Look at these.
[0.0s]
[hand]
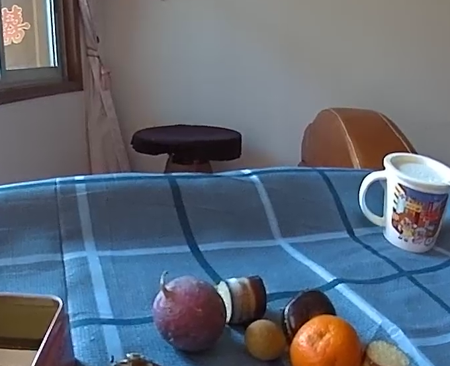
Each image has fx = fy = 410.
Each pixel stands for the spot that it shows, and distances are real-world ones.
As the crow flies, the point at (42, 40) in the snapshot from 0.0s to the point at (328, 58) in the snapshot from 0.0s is 171 cm.
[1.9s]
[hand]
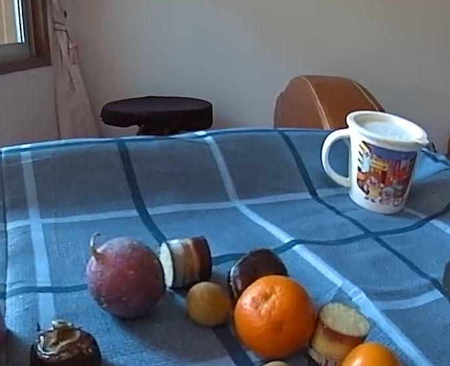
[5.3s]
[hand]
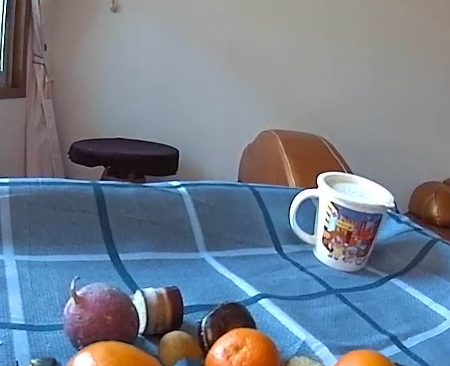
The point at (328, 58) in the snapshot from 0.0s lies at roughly 243 cm from the camera.
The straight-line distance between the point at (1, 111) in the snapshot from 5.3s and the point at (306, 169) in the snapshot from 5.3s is 161 cm.
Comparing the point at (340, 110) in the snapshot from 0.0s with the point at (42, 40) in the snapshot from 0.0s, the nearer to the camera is the point at (340, 110) in the snapshot from 0.0s.
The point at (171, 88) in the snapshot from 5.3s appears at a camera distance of 252 cm.
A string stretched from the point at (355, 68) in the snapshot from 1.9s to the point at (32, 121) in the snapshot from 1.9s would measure 196 cm.
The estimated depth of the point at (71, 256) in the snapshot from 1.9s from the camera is 31 cm.
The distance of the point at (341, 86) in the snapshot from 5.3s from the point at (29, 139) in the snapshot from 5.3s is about 200 cm.
